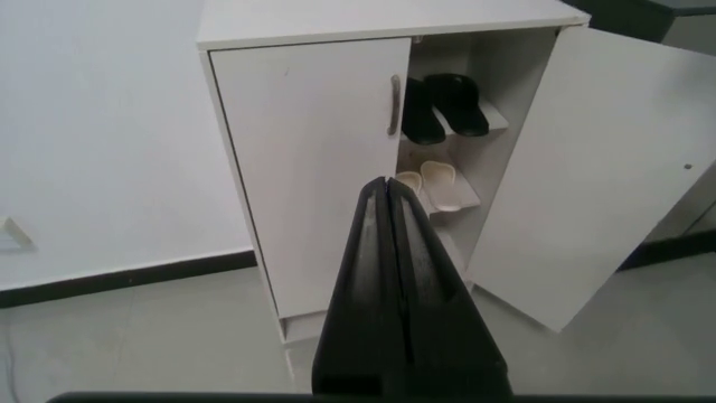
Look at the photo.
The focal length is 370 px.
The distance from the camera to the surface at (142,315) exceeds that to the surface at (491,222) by 21.2 centimetres.
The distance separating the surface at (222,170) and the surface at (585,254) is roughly 78.1 centimetres.
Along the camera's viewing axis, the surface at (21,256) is 90.1 centimetres out.
